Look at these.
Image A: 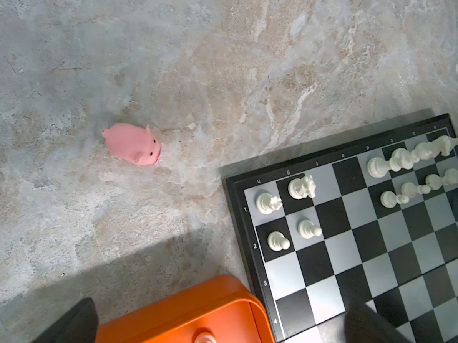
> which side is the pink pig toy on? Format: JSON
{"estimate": "left"}
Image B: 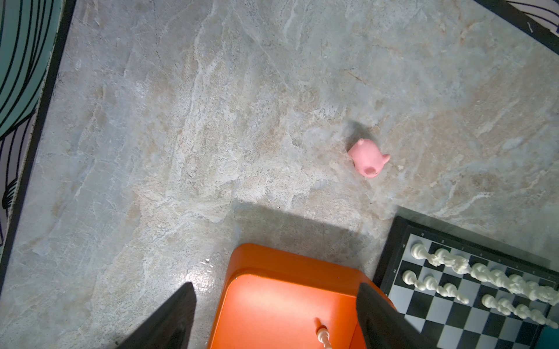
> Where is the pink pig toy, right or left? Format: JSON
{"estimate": "right"}
